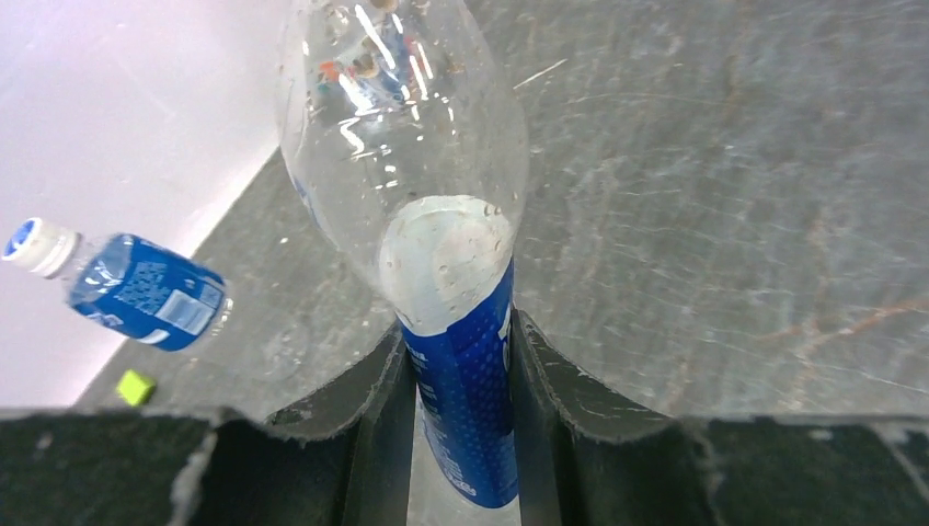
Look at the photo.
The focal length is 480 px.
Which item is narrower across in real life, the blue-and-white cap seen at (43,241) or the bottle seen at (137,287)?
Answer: blue-and-white cap
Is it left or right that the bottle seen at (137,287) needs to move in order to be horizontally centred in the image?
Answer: right
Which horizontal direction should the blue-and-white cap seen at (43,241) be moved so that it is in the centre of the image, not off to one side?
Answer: right
